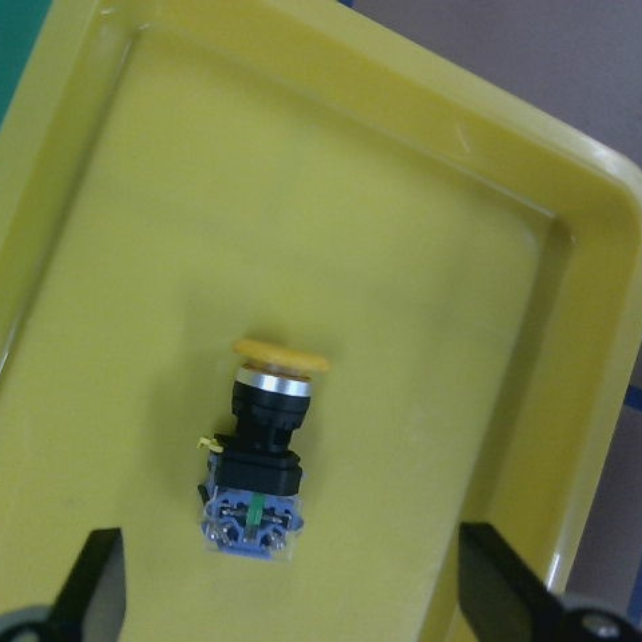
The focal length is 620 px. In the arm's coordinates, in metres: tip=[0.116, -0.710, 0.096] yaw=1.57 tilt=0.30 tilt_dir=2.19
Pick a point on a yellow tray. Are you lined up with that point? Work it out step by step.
Yellow tray: at (214, 173)
Spot straight below the gripper: (233, 495)
Gap right in the picture ≈ -0.001 m
Gap up in the picture ≈ 0.122 m
Picture right, in the arm's axes = (cos(yaw), sin(yaw)) = (cos(1.57), sin(1.57)) = (0.001, 1.000)
Picture up, in the arm's axes = (-sin(yaw), cos(yaw)) = (-1.000, 0.001)
Move = gap right × picture right + gap up × picture up = -0.001 × (0.001, 1.000) + 0.122 × (-1.000, 0.001) = (-0.122, -0.001) m
Goal = tip + move = (0.116, -0.710) + (-0.122, -0.001) = (-0.006, -0.711) m
Distance to move = √((-0.122)² + (-0.001)²) = 0.122 m
Lined up (within 0.02 m)? 0.122 ≥ 0.02, so no
